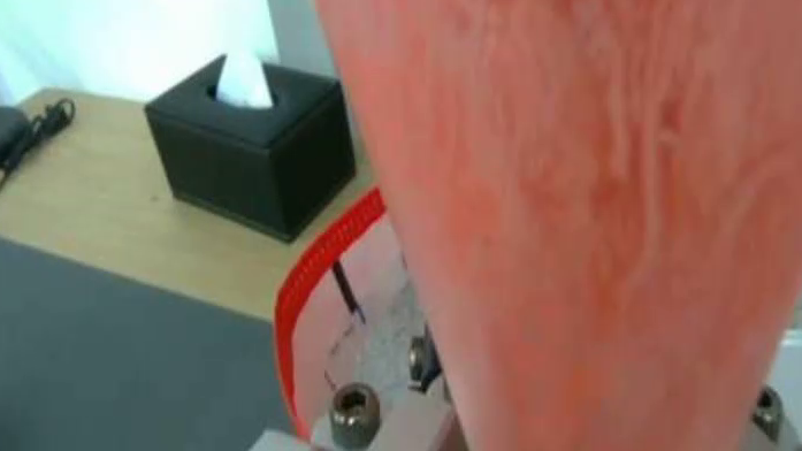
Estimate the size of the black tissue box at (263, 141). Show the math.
True size ≈ 23.0 cm
Edges: (156, 99), (351, 176)
Size in the image = sqrt((351 - 156)^2 + (176 - 99)^2) = 210 px
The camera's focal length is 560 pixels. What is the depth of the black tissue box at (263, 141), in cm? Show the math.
Distance from the camera = focal length * true size / size in the image = 560 * 23.0 / 210 = 61.3 cm
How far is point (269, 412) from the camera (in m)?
0.46
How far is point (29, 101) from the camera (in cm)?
92.6
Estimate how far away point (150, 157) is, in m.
0.76
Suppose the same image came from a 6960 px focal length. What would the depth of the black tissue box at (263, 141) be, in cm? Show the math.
Distance from the camera = focal length * true size / size in the image = 6960 * 23.0 / 210 = 762.3 cm
